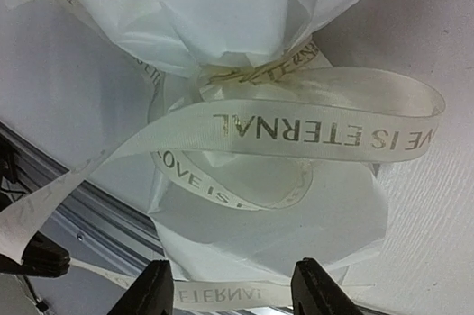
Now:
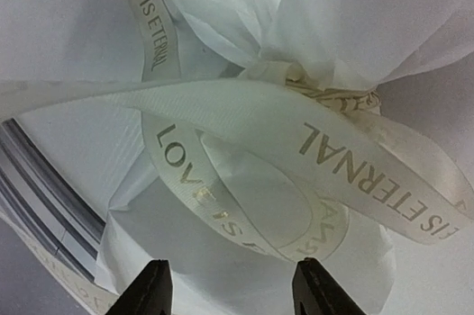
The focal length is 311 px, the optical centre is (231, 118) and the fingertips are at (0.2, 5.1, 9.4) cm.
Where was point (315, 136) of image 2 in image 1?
[227, 119]
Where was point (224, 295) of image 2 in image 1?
[247, 252]
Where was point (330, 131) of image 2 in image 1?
[235, 111]
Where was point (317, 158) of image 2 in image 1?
[239, 133]
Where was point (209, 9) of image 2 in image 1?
[158, 49]
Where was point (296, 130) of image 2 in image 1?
[211, 123]
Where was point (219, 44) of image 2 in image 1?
[176, 70]
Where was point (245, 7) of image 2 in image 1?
[172, 40]
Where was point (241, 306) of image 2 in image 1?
[264, 258]
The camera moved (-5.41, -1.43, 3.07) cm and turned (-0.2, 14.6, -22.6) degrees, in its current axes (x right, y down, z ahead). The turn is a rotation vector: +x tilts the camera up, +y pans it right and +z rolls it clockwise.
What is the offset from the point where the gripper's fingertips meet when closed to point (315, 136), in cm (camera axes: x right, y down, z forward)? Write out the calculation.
In image 1: (227, 119)
Lens distortion: small
Corrected for the turn = (227, 119) rotated by (0.2, -14.6, 22.6) degrees = (148, 100)
Parallax in x = 148 - 315 = -167 px
Pixels from centre = 148 - 231 = -83 px
Depth = (focal length * move right - pixels from centre * move ahead) / parallax = (311 * (-5.41) - (-83) * 3.07) / (-167) = (-1682.51 - (-254.81)) / (-167) = -1427.7 / (-167) = 8.5 cm
Right of the camera = (x - centre x) * depth / focal length = (315 - 231) * 8.5 / 311 = 2.3 cm
Down from the camera = (y - centre y) * depth / focal length = (136 - 118) * 8.5 / 311 = 0.5 cm
Offset = (right, down, depth) - fingertips = (2.3, 0.5, 8.5) - (0.2, 5.1, 9.4) = (2.1, -4.6, -0.9) cm
Would closing now pinch that exact spot? no
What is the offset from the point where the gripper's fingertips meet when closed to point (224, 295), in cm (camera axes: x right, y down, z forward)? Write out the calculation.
In image 1: (247, 252)
Lens distortion: noticeable, but triangulation still works here
Corrected for the turn = (247, 252) rotated by (0.2, -14.6, 22.6) degrees = (114, 236)
Parallax in x = 114 - 224 = -110 px
Pixels from centre = 114 - 231 = -117 px
Depth = (focal length * move right - pixels from centre * move ahead) / parallax = (311 * (-5.41) - (-117) * 3.07) / (-110) = (-1682.51 - (-359.19)) / (-110) = -1323.32 / (-110) = 12.0 cm
Right of the camera: about -0.3 cm
Down from the camera: about 7.7 cm
Offset = (right, down, depth) - fingertips = (-0.3, 7.7, 12.0) - (0.2, 5.1, 9.4) = (-0.5, 2.6, 2.6) cm
Would closing now pinch that exact spot? no
